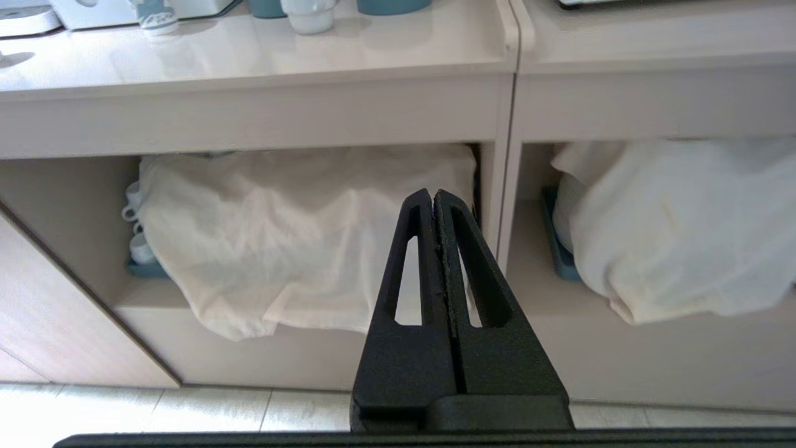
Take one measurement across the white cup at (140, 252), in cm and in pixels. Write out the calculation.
Physical span: about 6.9 cm
Edge pixels: (133, 236), (146, 264)
Span in pixels = sqrt((146 - 133)^2 + (264 - 236)^2) = 31 px
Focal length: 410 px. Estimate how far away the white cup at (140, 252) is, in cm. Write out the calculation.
Depth = focal length * physical span / span in pixels = 410 * 6.9 / 31 = 91.3 cm
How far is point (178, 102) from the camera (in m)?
0.51
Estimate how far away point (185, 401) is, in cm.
111.9
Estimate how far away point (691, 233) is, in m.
0.69
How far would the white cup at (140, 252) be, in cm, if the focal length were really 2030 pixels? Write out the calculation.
Depth = focal length * physical span / span in pixels = 2030 * 6.9 / 31 = 451.8 cm
